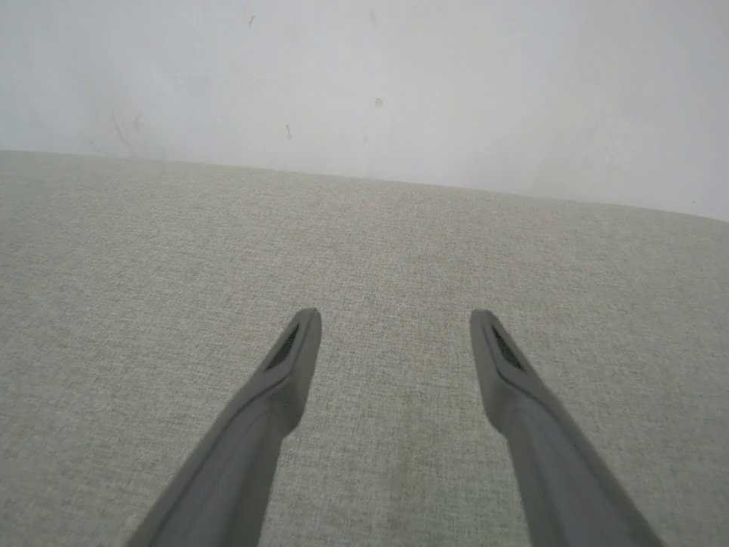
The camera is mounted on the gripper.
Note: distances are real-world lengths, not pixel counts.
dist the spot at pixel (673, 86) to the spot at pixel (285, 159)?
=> 0.472 meters
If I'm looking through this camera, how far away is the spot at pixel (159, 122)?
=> 0.537 meters
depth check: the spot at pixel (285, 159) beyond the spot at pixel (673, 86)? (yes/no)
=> yes
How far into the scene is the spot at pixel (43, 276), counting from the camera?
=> 0.218 meters
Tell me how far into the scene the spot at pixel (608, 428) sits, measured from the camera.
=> 0.147 meters
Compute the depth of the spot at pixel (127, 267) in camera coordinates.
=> 0.225 meters
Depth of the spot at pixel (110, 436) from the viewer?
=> 0.146 meters
